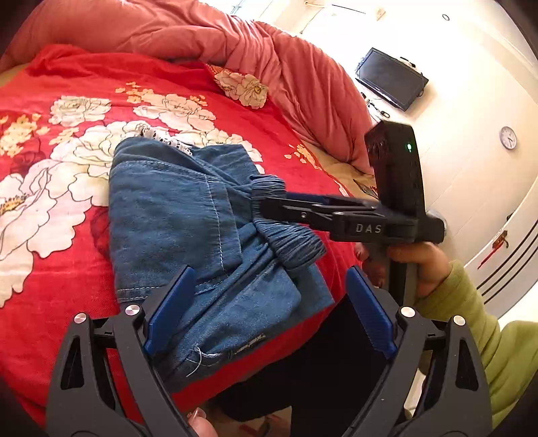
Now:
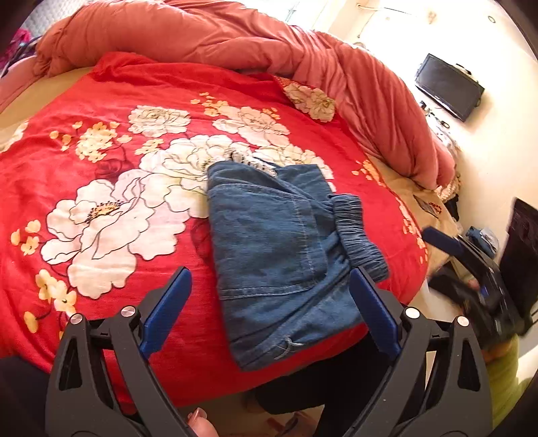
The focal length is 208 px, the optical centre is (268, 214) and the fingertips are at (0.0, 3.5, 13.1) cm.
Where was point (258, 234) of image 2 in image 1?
[160, 218]
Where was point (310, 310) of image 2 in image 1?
[223, 308]
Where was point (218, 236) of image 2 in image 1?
[114, 222]
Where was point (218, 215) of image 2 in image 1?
[116, 197]
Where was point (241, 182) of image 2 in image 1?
[148, 159]
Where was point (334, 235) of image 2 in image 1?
[252, 225]
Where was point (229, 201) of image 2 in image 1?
[129, 179]
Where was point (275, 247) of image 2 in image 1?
[181, 236]
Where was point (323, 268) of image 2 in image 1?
[237, 261]
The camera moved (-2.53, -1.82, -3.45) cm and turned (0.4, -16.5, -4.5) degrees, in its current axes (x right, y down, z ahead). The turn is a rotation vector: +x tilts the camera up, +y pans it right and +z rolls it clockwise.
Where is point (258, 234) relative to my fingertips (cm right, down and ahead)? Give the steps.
In image 1: (160, 218)
Lens distortion: too large to triangulate
Estimated depth ≈ 16.3 cm
Right of the camera = (x - centre x) * depth / focal length = (258 - 268) * 16.3 / 208 = -0.8 cm
Down from the camera = (y - centre y) * depth / focal length = (234 - 214) * 16.3 / 208 = 1.6 cm
From the fingertips = (right, down, depth) - fingertips = (-0.8, 1.6, 16.3) - (0.0, 3.5, 13.1) = (-0.8, -1.9, 3.2) cm
Between the fingers? no
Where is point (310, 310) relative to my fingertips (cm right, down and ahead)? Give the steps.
In image 1: (223, 308)
Lens distortion: too large to triangulate
Estimated depth ≈ 14.1 cm
Right of the camera ≈ 3.1 cm
Down from the camera ≈ 7.1 cm
From the fingertips = (right, down, depth) - fingertips = (3.1, 7.1, 14.1) - (0.0, 3.5, 13.1) = (3.1, 3.6, 1.0) cm
Between the fingers? no
